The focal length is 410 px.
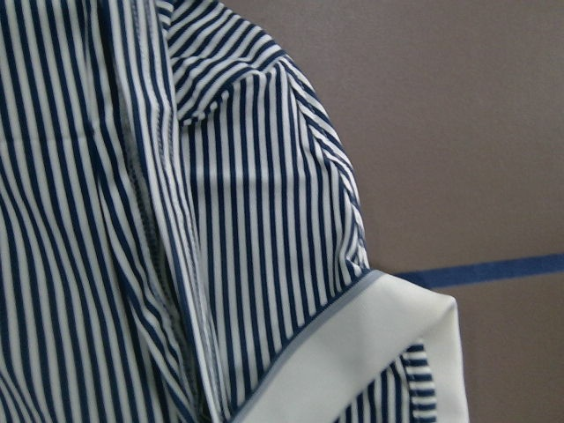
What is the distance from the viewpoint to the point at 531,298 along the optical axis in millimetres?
210

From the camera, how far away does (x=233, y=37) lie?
197mm

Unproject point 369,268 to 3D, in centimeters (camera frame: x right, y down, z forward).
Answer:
(4.1, 2.7, 19.2)

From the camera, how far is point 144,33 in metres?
0.186

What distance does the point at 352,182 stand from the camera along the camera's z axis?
0.644 feet

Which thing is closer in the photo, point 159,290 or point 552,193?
point 159,290

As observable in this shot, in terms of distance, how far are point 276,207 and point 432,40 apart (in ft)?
0.409

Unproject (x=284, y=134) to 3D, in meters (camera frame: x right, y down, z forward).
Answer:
(0.001, -0.036, 0.194)

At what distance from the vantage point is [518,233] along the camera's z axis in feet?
0.698

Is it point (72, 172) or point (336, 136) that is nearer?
point (72, 172)

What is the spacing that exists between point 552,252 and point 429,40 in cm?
13.0

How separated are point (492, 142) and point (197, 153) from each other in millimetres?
154

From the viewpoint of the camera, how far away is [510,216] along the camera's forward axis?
0.700ft

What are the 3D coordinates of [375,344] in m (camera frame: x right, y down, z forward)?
(0.042, 0.061, 0.184)

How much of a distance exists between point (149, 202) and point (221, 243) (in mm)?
37

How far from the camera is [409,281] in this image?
20.3 centimetres

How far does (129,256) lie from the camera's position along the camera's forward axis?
17.9 cm

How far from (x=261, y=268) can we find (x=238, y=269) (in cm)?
1.1

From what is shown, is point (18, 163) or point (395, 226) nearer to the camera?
point (18, 163)

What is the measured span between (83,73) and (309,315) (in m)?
0.151

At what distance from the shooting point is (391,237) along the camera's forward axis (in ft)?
0.668
